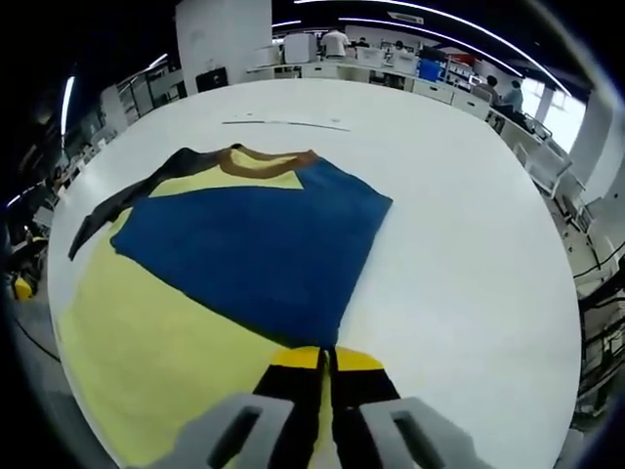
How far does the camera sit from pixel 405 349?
0.12 meters

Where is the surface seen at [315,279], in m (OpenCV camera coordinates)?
(-0.005, 0.019, 0.136)

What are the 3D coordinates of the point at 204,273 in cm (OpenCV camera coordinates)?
(-9.0, 1.7, 13.8)

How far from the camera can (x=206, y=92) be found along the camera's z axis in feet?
2.55

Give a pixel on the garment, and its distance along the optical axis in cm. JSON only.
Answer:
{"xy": [175, 322], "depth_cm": 12.0}

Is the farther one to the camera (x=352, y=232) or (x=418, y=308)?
(x=352, y=232)

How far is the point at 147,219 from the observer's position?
0.17 meters

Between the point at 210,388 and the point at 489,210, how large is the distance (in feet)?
1.12

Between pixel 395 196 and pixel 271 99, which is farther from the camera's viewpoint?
pixel 271 99

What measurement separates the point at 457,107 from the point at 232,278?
7.433ft

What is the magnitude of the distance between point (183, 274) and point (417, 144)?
1.206 ft

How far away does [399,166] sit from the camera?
0.24 metres

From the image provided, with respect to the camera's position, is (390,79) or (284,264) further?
(390,79)

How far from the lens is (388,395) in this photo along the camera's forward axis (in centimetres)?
6.2

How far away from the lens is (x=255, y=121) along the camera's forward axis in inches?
13.37

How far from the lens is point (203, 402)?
0.298ft

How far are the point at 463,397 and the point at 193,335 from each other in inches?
7.80

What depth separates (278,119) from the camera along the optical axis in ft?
1.10
